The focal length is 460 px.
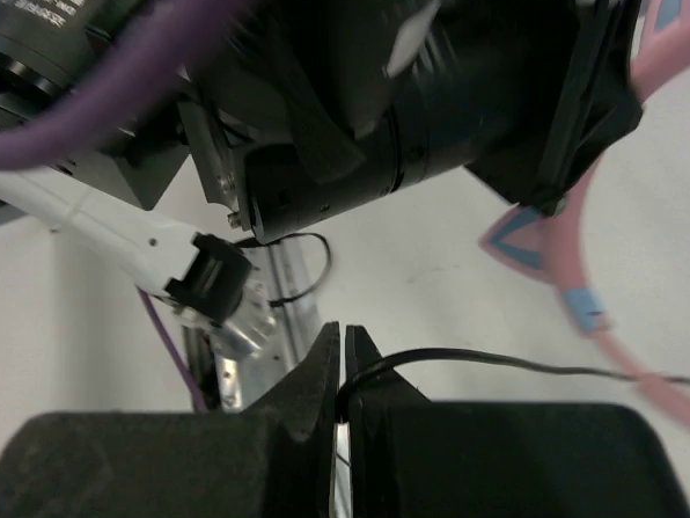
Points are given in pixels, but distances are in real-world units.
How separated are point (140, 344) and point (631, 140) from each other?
657 mm

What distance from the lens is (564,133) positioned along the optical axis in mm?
150

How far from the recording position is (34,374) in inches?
22.53

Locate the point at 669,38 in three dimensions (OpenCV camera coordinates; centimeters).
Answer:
(14.2, -9.6, 19.5)

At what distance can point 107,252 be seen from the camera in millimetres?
367

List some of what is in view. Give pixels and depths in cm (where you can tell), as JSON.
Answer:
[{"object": "thin black cable", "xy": [525, 365]}, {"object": "cat ear", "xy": [536, 247], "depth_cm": 23.4}]

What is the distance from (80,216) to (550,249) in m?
0.330

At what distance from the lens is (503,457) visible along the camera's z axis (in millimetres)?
32

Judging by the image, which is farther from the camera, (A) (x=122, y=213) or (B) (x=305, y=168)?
(A) (x=122, y=213)

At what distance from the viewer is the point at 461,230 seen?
54.6 centimetres

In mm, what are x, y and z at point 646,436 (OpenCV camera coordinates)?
(22, 13, 33)

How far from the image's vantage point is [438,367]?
0.481 metres

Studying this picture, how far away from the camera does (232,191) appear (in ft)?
0.457

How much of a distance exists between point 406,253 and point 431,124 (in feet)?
1.370

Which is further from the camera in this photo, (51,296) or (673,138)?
(51,296)

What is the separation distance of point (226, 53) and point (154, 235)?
1.033 ft

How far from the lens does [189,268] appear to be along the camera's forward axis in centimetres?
39.3

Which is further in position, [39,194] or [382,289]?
[382,289]
